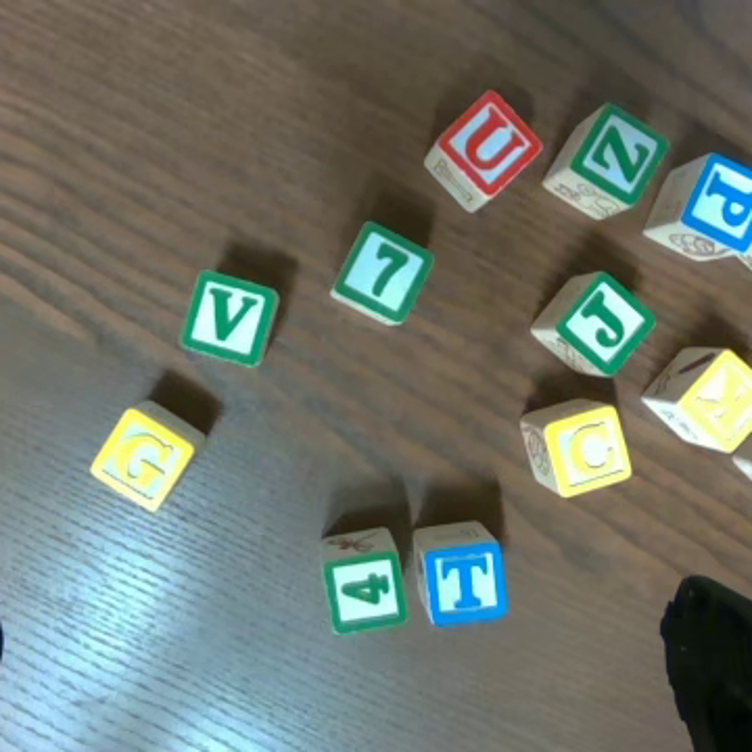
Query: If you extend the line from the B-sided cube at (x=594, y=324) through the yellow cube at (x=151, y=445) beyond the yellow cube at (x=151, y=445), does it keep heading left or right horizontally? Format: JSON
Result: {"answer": "left"}
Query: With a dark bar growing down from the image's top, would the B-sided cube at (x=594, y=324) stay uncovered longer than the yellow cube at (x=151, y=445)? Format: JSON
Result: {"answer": "no"}
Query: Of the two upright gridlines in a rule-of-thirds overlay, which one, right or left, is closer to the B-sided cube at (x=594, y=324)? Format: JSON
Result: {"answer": "right"}
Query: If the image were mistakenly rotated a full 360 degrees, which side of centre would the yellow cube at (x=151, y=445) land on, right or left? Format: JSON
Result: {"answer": "left"}
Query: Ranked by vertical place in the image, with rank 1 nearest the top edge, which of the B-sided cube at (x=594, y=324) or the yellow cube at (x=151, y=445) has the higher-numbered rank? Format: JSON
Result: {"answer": "the yellow cube"}
